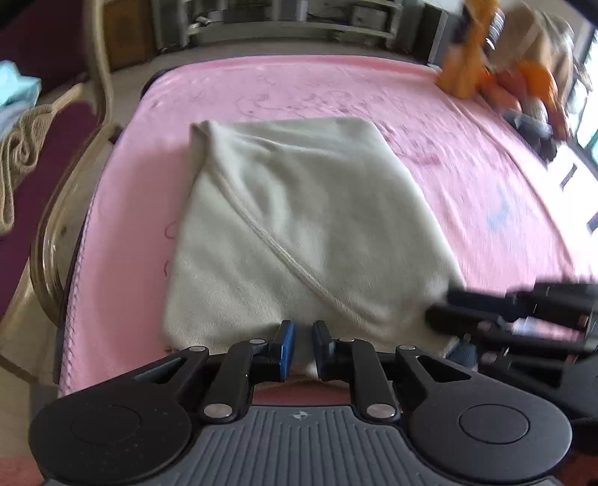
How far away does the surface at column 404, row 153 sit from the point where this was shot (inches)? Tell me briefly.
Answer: The distance between the lens and the surface at column 404, row 153 is 11.4 inches.
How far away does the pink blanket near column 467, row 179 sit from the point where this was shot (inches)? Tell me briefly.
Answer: The distance between the lens and the pink blanket near column 467, row 179 is 11.1 inches.
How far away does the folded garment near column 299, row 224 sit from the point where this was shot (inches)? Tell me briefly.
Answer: The distance between the lens and the folded garment near column 299, row 224 is 7.3 inches.
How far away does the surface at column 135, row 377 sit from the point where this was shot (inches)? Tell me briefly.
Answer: The distance between the lens and the surface at column 135, row 377 is 2.7 inches.
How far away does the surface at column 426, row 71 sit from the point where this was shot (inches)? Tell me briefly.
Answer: The distance between the lens and the surface at column 426, row 71 is 18.4 inches.
